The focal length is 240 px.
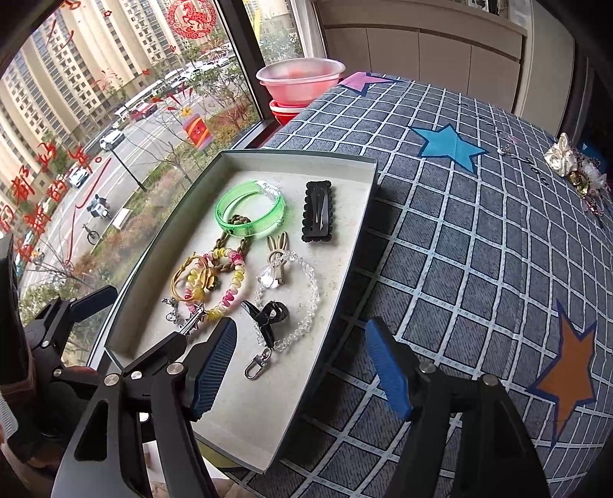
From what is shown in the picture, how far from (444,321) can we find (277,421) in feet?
0.51

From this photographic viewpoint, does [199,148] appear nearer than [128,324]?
No

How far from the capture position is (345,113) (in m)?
0.34

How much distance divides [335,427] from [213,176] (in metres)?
0.31

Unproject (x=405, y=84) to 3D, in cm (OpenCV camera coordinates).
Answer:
(24.3, -41.0, 38.8)

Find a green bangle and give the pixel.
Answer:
(251, 211)

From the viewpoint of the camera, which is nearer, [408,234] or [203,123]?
[408,234]

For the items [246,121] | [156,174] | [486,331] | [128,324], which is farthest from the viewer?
[246,121]

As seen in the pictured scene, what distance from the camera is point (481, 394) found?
50 mm

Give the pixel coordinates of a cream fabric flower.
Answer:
[575, 165]

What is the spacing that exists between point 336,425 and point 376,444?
1.36 inches

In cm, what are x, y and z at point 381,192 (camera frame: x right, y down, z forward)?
(8.9, -7.5, 23.8)

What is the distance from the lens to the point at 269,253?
22.4 cm

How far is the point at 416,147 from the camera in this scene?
266 mm

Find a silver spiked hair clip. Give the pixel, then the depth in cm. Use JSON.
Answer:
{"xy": [192, 320], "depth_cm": 19.1}

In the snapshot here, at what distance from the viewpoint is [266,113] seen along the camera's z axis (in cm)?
109.9

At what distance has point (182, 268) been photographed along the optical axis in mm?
226

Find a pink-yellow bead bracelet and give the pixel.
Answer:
(234, 280)

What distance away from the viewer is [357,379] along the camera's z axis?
0.16m

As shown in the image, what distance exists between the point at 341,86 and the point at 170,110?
68.1cm

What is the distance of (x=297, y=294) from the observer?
0.651 ft

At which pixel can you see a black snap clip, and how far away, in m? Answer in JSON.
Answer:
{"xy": [318, 217], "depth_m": 0.226}

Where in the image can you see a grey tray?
(360,215)
